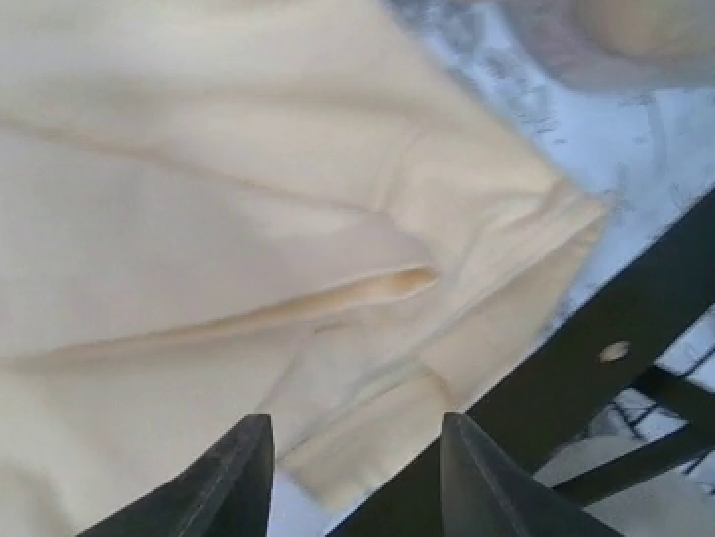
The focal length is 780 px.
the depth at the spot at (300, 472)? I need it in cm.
about 27.5cm
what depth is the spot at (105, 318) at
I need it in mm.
about 252mm
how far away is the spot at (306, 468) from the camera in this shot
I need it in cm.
about 27.7cm
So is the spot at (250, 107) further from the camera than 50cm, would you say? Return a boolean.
false
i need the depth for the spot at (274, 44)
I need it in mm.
about 256mm
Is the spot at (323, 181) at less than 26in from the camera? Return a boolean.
true
